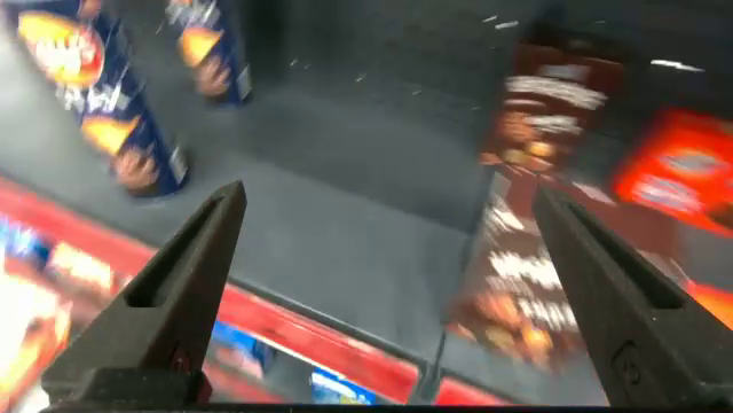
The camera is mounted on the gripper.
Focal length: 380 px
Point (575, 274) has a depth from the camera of 98 mm.
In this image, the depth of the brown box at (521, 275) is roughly 224 mm.
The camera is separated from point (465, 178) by 404 mm.
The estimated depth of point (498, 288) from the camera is 235 mm.
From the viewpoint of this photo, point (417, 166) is 413 mm away.
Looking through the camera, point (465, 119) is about 453 mm away.
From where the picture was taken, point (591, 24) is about 338 mm away.
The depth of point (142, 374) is 62 mm.
